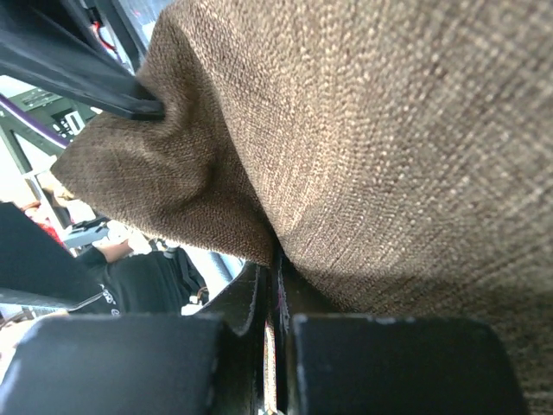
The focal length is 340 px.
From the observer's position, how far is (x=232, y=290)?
9.7cm

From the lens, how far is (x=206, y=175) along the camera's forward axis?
107 mm

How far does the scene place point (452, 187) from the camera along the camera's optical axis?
0.054 m

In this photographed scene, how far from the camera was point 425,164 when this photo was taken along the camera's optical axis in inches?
2.19

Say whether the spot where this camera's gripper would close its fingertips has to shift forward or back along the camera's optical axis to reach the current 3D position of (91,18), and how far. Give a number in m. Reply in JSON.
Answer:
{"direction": "forward", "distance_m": 0.152}

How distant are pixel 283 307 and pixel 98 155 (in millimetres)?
66

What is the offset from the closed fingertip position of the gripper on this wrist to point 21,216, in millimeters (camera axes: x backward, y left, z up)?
(-3, 114, 17)

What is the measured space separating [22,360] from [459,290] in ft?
0.211

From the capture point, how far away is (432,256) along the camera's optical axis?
0.205 feet

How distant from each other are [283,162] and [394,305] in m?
0.044

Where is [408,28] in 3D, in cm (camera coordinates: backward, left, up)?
(-4.7, -1.9, 2.5)

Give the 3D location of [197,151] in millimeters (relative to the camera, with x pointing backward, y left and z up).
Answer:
(-103, 24, 17)

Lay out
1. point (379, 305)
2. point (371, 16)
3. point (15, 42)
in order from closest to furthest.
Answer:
point (371, 16) < point (379, 305) < point (15, 42)

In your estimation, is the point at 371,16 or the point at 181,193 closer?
the point at 371,16

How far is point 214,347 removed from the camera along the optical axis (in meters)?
0.035

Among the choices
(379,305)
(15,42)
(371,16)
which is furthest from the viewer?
(15,42)

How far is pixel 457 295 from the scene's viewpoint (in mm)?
61

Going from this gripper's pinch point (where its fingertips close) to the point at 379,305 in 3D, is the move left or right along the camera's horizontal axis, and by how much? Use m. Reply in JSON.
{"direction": "right", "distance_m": 0.027}

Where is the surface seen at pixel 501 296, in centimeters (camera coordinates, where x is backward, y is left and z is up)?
(-5.5, -3.7, -1.4)

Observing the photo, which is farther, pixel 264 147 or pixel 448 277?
pixel 264 147

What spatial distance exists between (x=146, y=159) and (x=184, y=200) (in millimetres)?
17

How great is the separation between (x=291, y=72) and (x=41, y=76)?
0.240 feet

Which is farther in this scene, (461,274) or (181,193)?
(181,193)

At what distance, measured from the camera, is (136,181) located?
98mm

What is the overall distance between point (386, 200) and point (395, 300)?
2.5cm

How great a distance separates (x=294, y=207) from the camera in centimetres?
9.3

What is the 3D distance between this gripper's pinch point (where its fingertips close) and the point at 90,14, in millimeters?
294
